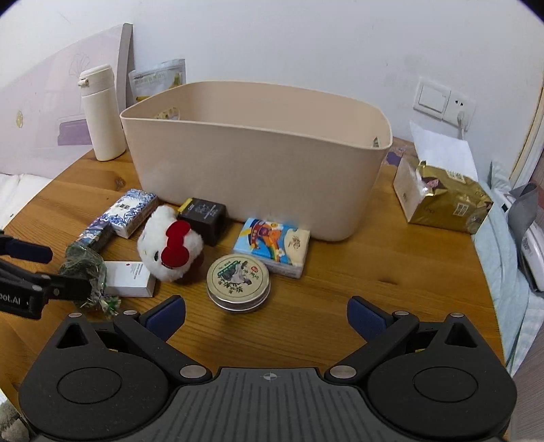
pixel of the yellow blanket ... Not in frame
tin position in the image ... x=238, y=282
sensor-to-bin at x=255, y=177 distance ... 220 mm
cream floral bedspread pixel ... Not found
